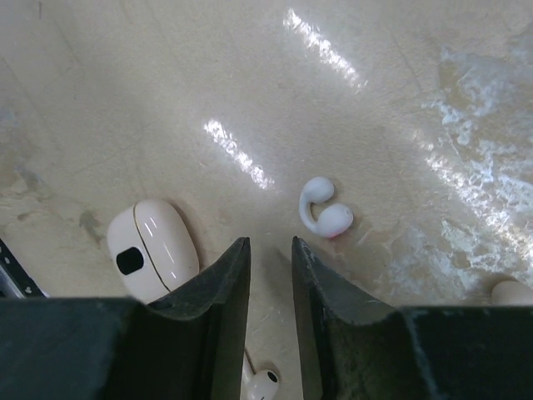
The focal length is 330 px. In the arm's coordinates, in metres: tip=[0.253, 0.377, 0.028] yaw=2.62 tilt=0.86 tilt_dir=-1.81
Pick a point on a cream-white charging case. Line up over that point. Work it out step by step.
Cream-white charging case: pixel (152, 250)
Where the gripper would land: (281, 238)
Error right in the picture ≈ -0.061 m
Error up in the picture ≈ -0.006 m
Picture right, in the arm's axes = (cos(yaw), sin(yaw)) = (cos(2.62), sin(2.62)) = (-0.867, 0.498)
Picture up, in the arm's axes = (-sin(yaw), cos(yaw)) = (-0.498, -0.867)
Move = error right * picture right + error up * picture up = -0.061 * (-0.867, 0.498) + (-0.006) * (-0.498, -0.867) = (0.056, -0.025) m
Goal = tip + move = (0.253, 0.377) + (0.056, -0.025) = (0.309, 0.352) m
Length of the move = sqrt(0.056^2 + (-0.025)^2) = 0.061 m
Lined up before moving (within 0.02 m)? 0.061 >= 0.02, so no
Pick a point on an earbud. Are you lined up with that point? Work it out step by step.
Earbud: pixel (336, 218)
Where the gripper would land: (281, 238)
Error right in the picture ≈ 0.029 m
Error up in the picture ≈ 0.012 m
Picture right, in the arm's axes = (cos(yaw), sin(yaw)) = (cos(2.62), sin(2.62)) = (-0.867, 0.498)
Picture up, in the arm's axes = (-sin(yaw), cos(yaw)) = (-0.498, -0.867)
Move = error right * picture right + error up * picture up = 0.029 * (-0.867, 0.498) + 0.012 * (-0.498, -0.867) = (-0.031, 0.004) m
Goal = tip + move = (0.253, 0.377) + (-0.031, 0.004) = (0.222, 0.381) m
Length of the move = sqrt((-0.031)^2 + 0.004^2) = 0.031 m
Lined up (within 0.02 m)? 0.031 >= 0.02, so no
